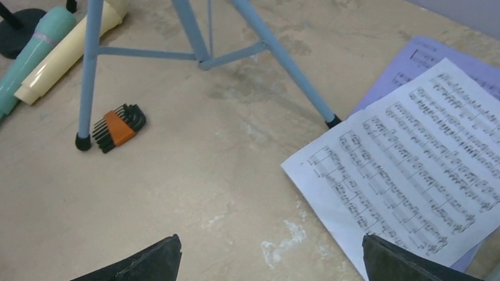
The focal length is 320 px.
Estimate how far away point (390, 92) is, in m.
0.44
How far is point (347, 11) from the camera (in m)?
0.52
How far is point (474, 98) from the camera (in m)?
0.43
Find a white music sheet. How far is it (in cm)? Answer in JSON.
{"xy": [423, 171], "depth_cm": 39.1}
